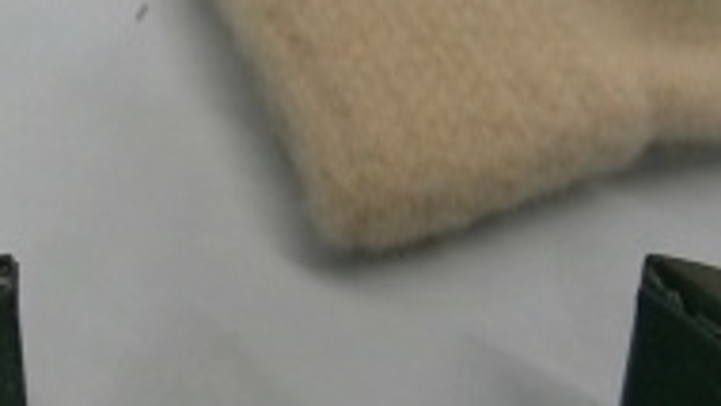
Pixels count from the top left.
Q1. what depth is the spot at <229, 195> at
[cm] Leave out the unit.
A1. 13.2

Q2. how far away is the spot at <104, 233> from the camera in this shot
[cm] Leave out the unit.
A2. 12.6

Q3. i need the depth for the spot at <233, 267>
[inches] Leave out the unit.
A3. 4.9

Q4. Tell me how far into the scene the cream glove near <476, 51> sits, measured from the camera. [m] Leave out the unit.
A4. 0.127

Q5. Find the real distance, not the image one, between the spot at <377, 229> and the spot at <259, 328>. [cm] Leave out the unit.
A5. 2.3

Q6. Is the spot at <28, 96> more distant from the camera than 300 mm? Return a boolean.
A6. False

